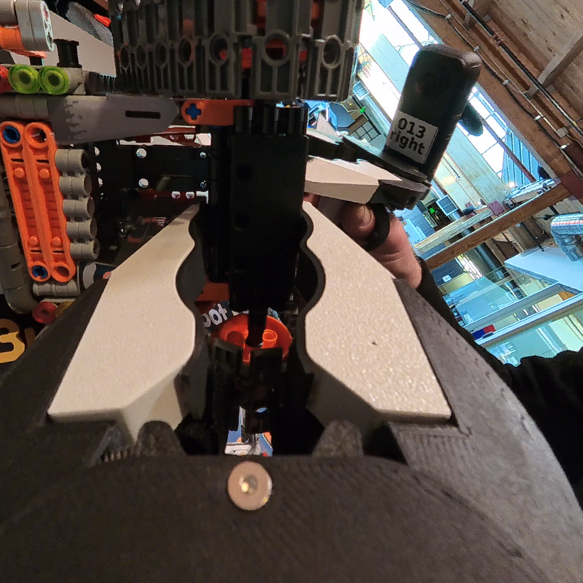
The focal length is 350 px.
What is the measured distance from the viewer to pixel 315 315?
8.4 cm

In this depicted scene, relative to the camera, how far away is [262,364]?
123 mm

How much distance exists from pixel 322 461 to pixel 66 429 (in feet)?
0.14

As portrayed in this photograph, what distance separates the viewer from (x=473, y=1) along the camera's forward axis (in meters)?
4.04

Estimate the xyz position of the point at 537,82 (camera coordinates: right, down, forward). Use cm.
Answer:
(269.6, -235.2, 395.4)

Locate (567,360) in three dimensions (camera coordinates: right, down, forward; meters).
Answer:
(0.275, 0.064, 0.409)

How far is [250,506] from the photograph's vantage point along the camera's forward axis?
5.3cm

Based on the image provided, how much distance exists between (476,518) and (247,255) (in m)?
0.09

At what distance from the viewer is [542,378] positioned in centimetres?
40.4

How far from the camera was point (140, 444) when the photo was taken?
59mm

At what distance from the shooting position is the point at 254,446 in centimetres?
22.2

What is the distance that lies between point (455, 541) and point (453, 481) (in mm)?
10

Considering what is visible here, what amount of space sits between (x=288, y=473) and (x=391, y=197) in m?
0.19

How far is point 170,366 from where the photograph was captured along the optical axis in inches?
2.77

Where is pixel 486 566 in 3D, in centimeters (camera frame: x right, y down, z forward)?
(2.2, 3.2, 5.0)

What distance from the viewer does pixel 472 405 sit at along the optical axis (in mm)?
71
